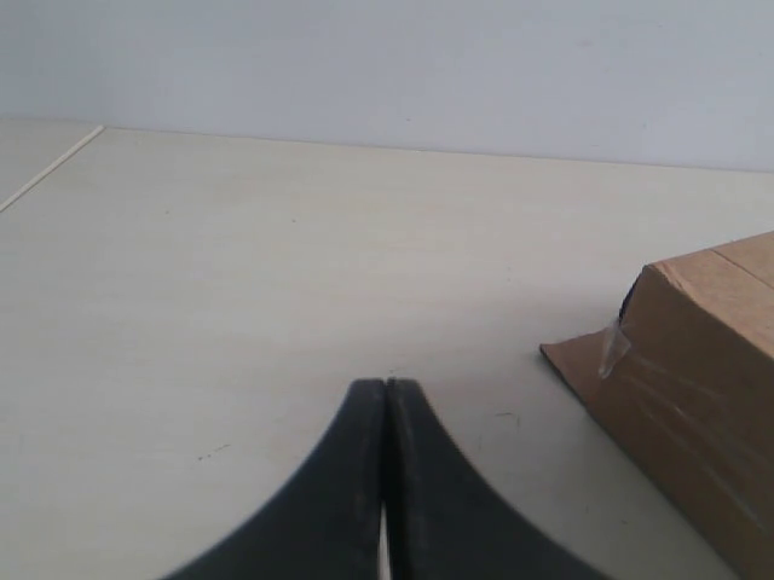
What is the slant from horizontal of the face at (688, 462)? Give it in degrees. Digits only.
88
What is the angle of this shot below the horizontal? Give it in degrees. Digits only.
37
